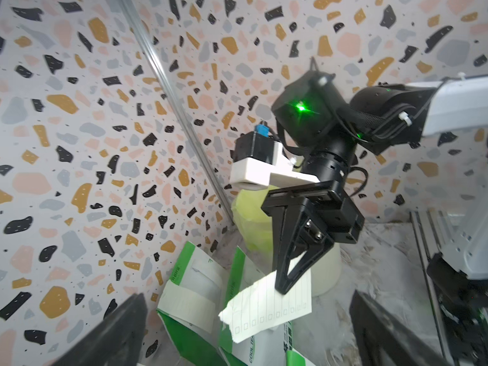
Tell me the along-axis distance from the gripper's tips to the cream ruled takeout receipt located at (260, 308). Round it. 0.07 m
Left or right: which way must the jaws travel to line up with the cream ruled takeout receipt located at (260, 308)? right
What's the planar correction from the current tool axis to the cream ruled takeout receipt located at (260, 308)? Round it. 0.01 m to the right, 0.11 m down
